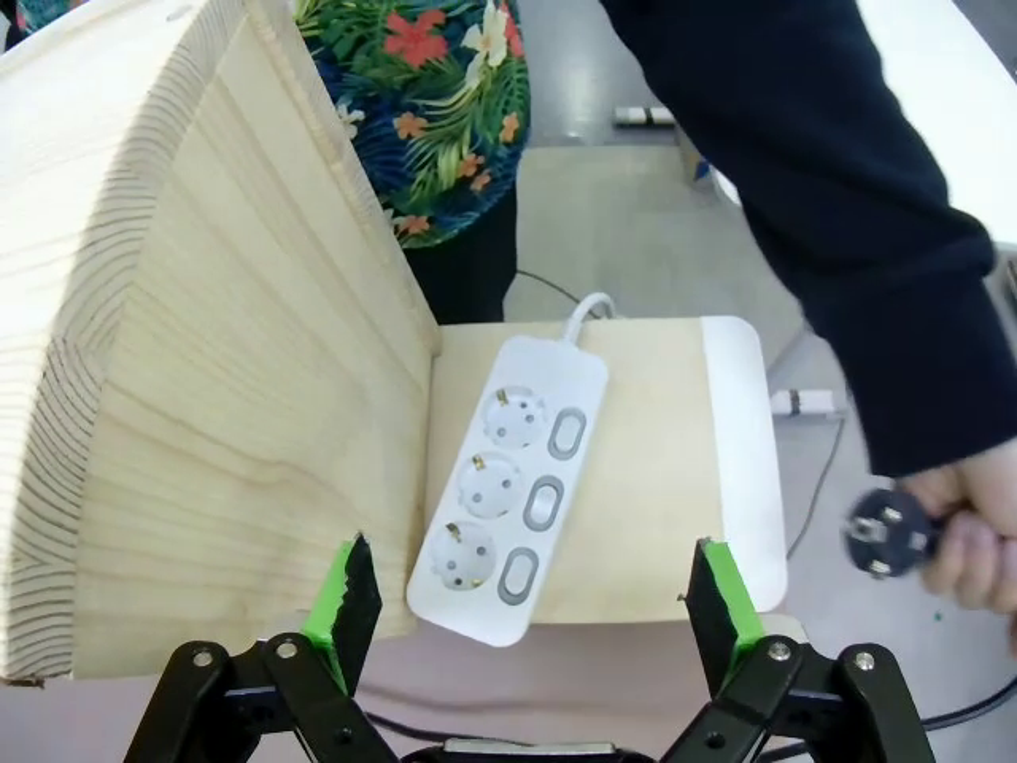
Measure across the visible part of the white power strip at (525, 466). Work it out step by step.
Actual span ≈ 7.1 cm
Opposite edges: (462, 443), (577, 485)
Apparent span = √((577 − 462)² + (485 − 443)²) = 122 px
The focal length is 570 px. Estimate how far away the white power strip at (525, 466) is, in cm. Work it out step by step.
Depth = focal length × actual span ÷ apparent span = 570 × 7.1 ÷ 122 = 33.2 cm
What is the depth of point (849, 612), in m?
1.10
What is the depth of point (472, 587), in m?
0.29
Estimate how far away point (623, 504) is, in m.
0.34
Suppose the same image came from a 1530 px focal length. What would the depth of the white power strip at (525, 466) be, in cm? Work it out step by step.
Depth = focal length × actual span ÷ apparent span = 1530 × 7.1 ÷ 122 = 89.0 cm
